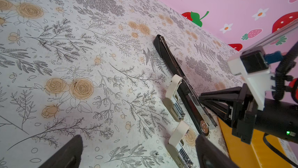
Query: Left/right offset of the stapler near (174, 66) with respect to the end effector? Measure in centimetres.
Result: 10.2 centimetres to the right
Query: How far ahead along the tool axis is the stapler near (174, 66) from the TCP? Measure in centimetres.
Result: 24.3 centimetres
